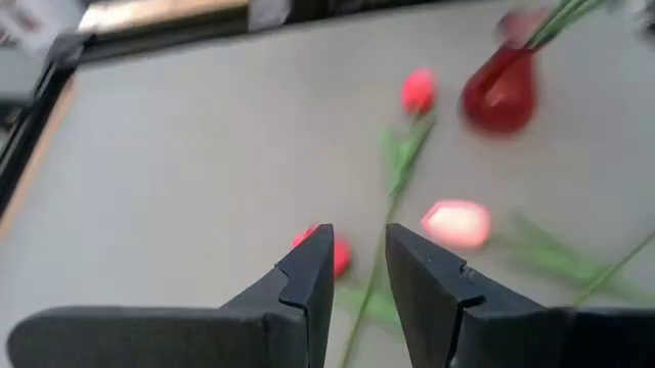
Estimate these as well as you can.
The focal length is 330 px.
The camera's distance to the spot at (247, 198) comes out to 12.6 inches.
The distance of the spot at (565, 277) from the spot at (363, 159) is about 7.4 inches.
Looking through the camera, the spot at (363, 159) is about 12.7 inches away.
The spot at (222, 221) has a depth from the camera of 12.2 inches.
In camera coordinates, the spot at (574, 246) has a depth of 10.0 inches.
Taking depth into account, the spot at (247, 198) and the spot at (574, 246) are 11.0 inches apart.
